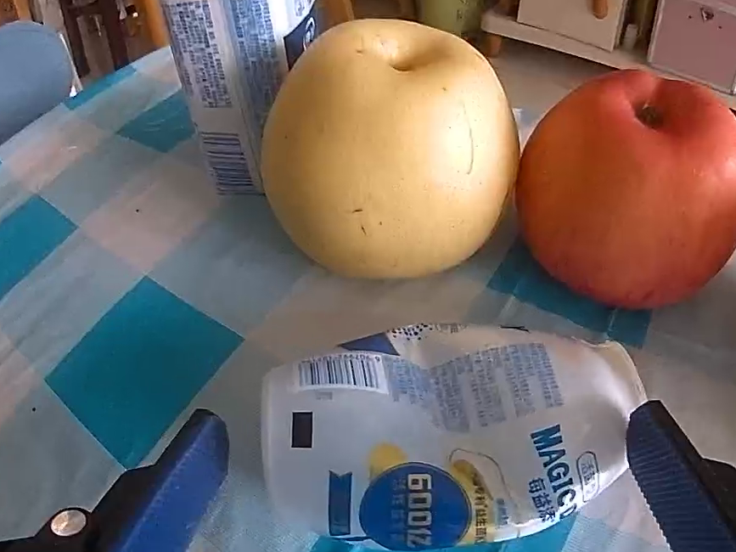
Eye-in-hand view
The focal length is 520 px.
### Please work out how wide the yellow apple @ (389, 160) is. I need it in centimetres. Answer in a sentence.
A grasp on the yellow apple @ (389, 160) requires a jaw opening of about 7.3 cm.

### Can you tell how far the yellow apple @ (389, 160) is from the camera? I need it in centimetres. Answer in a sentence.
The camera is separated from the yellow apple @ (389, 160) by 12.6 cm.

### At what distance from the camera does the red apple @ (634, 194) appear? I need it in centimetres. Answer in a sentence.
In camera coordinates, the red apple @ (634, 194) has a depth of 12.5 cm.

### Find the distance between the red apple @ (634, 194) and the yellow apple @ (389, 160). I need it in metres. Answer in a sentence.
The direct distance between the red apple @ (634, 194) and the yellow apple @ (389, 160) works out to 0.063 m.

